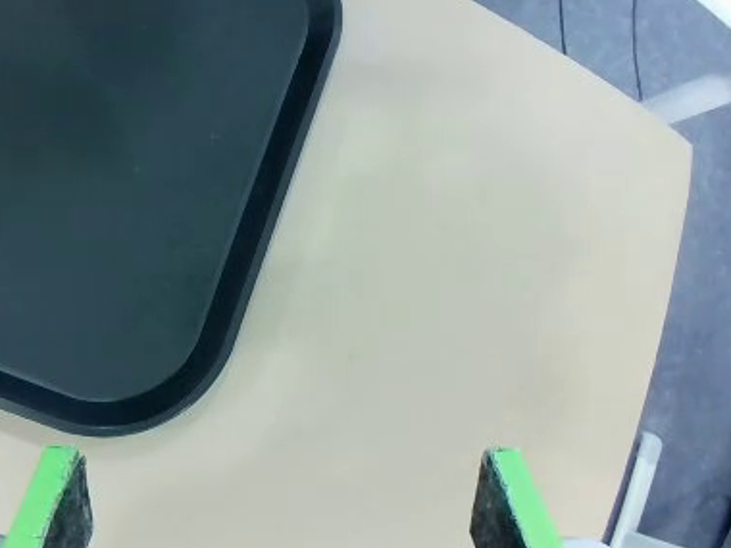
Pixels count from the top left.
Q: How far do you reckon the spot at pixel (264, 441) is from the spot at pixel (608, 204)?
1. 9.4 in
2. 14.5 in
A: 1
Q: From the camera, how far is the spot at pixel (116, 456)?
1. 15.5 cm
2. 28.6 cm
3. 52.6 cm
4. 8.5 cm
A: 2
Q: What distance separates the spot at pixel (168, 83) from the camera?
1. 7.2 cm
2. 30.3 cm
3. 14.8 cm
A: 2
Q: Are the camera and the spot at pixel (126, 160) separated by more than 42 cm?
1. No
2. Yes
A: 1
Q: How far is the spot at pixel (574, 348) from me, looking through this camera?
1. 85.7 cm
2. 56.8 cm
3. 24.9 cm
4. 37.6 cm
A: 4
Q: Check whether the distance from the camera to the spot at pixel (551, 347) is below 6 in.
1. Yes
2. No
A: 2
